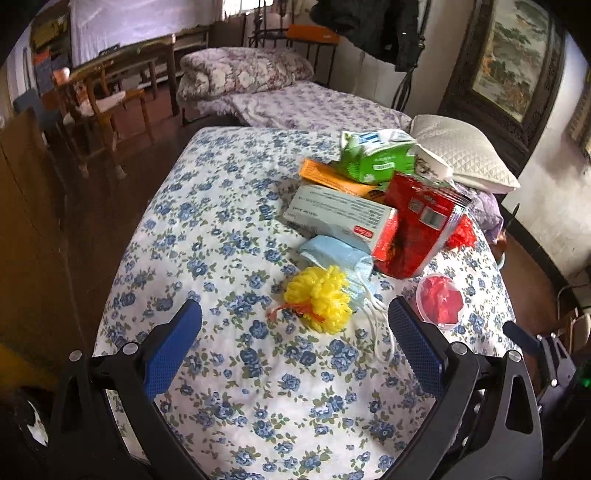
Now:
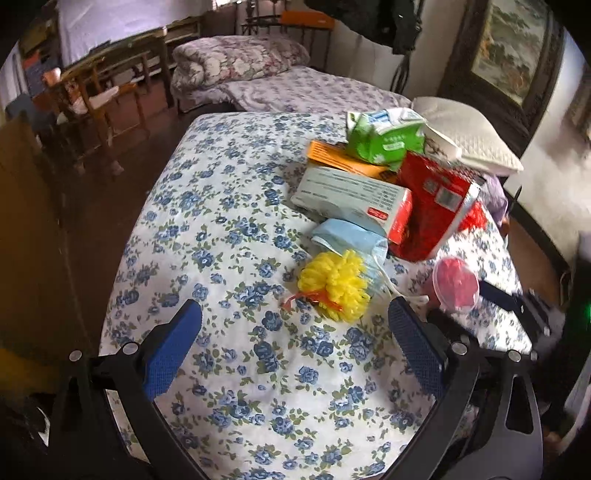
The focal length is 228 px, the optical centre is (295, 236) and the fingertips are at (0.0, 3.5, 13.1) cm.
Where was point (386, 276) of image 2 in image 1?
[369, 291]
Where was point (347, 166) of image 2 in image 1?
[338, 185]
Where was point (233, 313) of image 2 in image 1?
[223, 320]
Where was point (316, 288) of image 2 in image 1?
[300, 300]
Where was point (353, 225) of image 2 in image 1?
[340, 242]
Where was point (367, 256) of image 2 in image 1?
[351, 272]
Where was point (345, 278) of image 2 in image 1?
[328, 292]
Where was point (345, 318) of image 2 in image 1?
[327, 330]
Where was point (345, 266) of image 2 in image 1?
[328, 280]
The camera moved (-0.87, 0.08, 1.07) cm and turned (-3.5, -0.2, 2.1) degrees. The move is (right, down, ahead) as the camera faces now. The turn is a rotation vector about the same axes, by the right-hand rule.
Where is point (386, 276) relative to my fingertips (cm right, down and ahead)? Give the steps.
Match in image 1: (369, 291)
Lens distortion: too large to triangulate
Estimated depth ≈ 16.0 cm
Right of the camera ≈ 6.8 cm
Down from the camera ≈ 3.0 cm
Offset = (right, down, depth) - fingertips = (6.8, 3.0, 16.0) - (0.0, 3.5, 13.1) = (6.8, -0.5, 2.9) cm
Would closing now pinch that exact spot? no
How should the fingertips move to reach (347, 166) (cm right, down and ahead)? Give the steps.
Match in image 1: (338, 185)
Lens distortion: too large to triangulate
Estimated depth ≈ 21.1 cm
Right of the camera ≈ 5.1 cm
Down from the camera ≈ -6.9 cm
Offset = (right, down, depth) - fingertips = (5.1, -6.9, 21.1) - (0.0, 3.5, 13.1) = (5.1, -10.4, 8.0) cm
Would closing now pinch that exact spot? no
